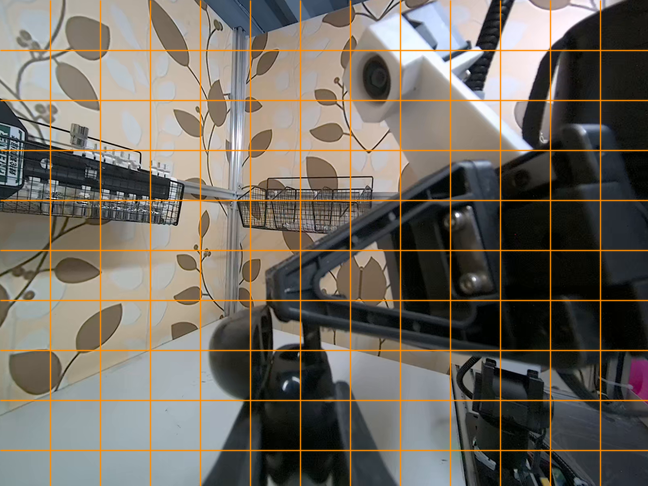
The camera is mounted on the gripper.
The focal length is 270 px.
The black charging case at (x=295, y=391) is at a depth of 0.076 meters.
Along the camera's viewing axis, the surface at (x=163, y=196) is 0.530 meters out.
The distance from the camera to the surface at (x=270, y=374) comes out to 0.081 meters.
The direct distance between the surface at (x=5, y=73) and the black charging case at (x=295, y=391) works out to 0.698 meters.
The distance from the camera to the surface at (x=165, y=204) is 0.536 meters.
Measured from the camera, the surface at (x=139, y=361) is 0.611 meters away.
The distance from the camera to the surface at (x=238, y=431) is 0.063 meters.
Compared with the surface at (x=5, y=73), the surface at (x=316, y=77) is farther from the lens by 0.447 meters.
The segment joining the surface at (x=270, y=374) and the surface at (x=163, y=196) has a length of 0.563 meters.
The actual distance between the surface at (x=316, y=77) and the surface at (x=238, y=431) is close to 0.956 meters.
